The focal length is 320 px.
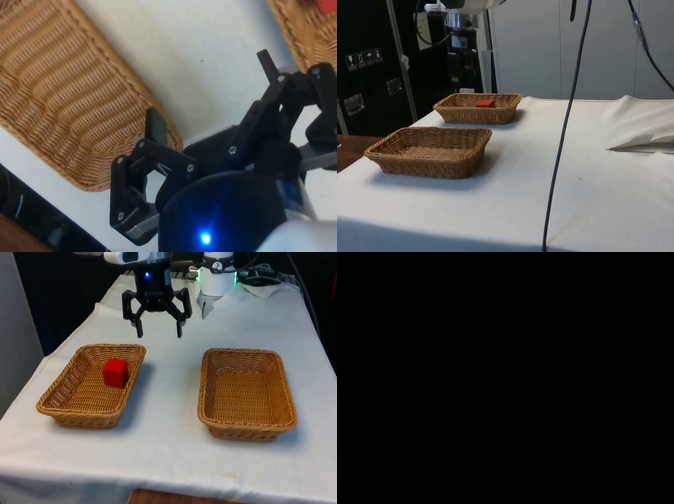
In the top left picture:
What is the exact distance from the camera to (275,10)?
296 millimetres

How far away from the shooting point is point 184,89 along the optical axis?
0.436 metres

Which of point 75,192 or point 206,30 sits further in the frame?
point 75,192

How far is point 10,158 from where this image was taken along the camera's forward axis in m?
0.562

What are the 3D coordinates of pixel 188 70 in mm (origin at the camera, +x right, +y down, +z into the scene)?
(24, -80, 417)

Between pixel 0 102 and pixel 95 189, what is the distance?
7.09 inches

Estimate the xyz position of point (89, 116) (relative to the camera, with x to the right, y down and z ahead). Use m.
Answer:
(-0.118, -0.022, 0.472)

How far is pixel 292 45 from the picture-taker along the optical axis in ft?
1.042

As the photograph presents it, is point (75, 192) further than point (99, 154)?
Yes

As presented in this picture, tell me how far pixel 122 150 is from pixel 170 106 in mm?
105

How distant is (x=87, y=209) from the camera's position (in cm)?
63.1

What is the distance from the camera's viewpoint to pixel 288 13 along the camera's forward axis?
300 millimetres

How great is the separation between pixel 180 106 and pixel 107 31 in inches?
5.50

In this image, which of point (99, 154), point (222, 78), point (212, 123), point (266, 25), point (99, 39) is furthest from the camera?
point (99, 154)

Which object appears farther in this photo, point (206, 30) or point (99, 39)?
point (206, 30)

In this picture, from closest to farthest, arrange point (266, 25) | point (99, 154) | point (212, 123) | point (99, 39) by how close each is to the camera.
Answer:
point (99, 39) → point (266, 25) → point (212, 123) → point (99, 154)

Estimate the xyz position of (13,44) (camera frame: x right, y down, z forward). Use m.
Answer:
(-0.199, -0.111, 0.412)

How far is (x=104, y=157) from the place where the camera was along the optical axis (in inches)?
20.10

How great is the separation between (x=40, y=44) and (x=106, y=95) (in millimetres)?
103

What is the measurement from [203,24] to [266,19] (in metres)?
0.071

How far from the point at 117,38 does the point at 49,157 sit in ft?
0.653

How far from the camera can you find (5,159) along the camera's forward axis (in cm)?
56.5

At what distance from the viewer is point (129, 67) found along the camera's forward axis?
0.423 metres
